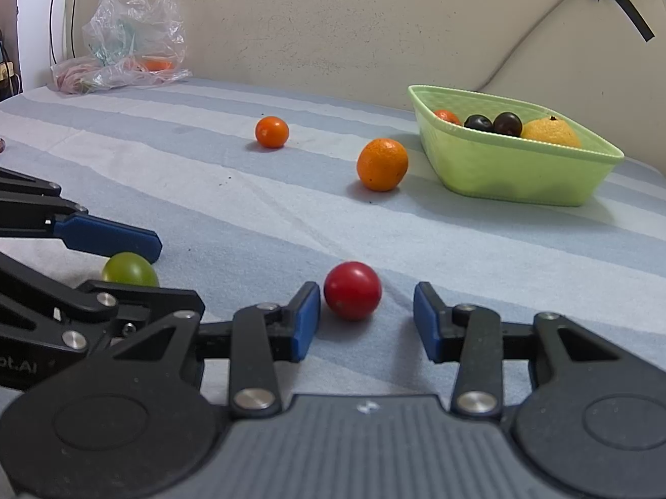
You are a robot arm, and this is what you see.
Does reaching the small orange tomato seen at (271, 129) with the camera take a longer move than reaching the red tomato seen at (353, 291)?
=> yes
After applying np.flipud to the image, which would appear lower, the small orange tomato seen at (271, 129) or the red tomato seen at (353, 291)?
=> the small orange tomato
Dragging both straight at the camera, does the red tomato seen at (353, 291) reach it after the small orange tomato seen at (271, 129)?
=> no
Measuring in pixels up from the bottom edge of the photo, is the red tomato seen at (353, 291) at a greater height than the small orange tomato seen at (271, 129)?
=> no
